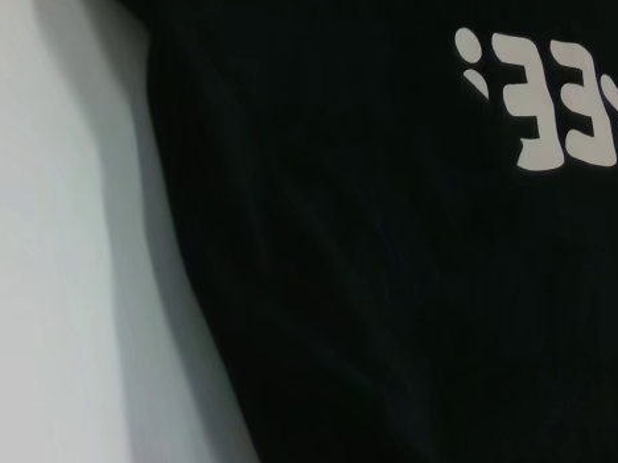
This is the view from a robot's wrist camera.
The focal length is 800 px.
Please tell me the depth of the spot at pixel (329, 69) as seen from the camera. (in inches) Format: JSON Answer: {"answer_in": 9.7}
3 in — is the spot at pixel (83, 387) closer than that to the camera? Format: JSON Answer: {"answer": false}
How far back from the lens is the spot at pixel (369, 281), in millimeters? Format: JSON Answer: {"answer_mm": 230}
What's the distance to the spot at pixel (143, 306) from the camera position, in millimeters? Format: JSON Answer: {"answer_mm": 191}
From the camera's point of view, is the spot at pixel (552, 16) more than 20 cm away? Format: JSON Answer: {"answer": true}
